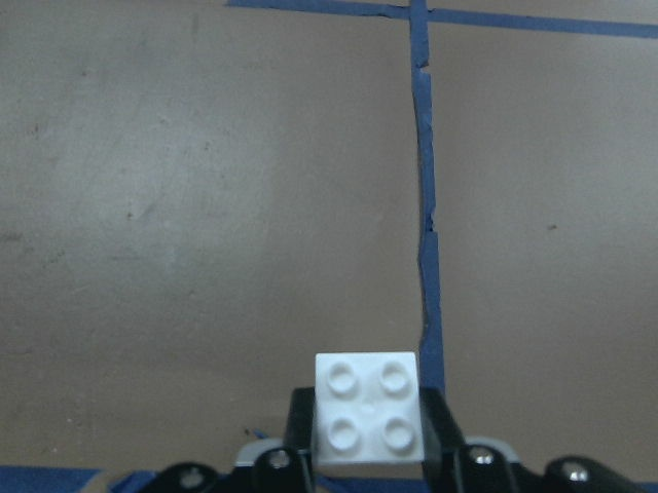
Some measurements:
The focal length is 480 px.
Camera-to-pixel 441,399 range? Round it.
roughly 0.15 m
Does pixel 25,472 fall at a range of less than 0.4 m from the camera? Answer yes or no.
yes
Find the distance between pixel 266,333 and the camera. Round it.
roughly 0.20 m
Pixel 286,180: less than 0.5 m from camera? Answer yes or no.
yes
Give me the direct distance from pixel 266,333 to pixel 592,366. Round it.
roughly 0.14 m
